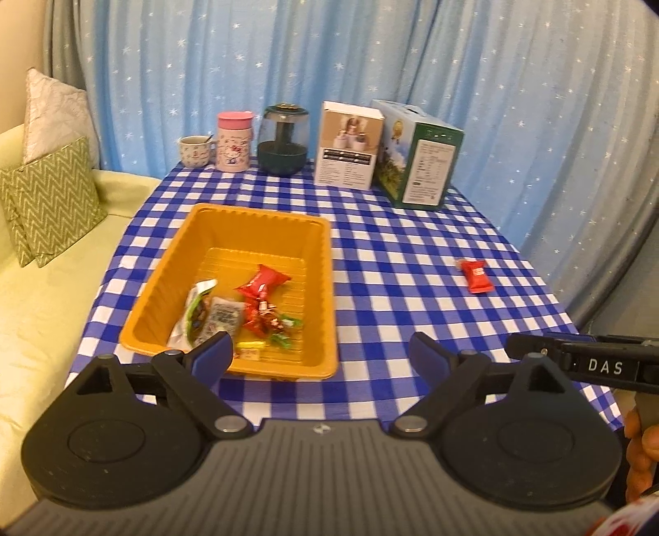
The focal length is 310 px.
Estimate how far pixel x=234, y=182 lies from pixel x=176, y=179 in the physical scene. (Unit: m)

roughly 0.144 m

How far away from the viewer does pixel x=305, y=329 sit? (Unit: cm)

roughly 37.4 cm

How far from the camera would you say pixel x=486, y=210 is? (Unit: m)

roughly 1.017 m

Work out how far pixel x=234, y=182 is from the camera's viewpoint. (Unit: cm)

roughly 66.7 cm

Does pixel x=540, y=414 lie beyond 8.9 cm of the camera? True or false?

false

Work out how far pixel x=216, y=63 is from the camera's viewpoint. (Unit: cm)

roughly 83.0 cm

